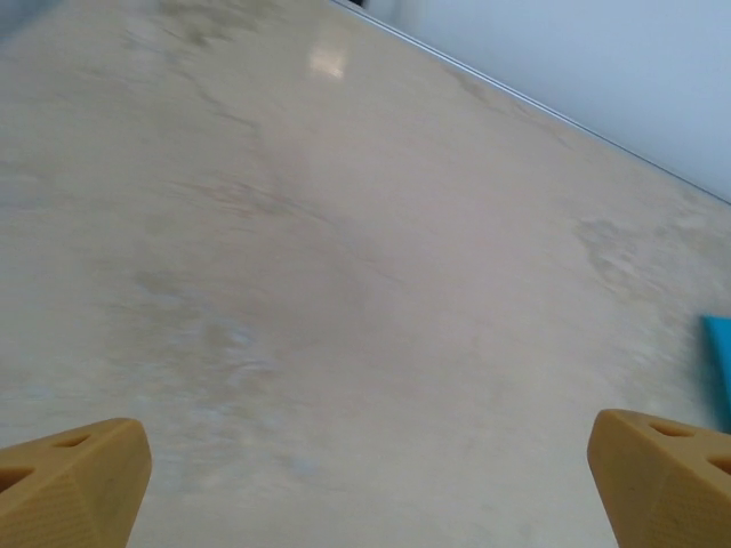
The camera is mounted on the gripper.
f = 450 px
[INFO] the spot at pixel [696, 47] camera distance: 45 cm
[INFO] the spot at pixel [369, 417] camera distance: 25 cm
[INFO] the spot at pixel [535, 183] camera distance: 41 cm
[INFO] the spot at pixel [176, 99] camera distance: 32 cm
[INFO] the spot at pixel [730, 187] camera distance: 55 cm
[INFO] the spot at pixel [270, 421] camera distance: 23 cm
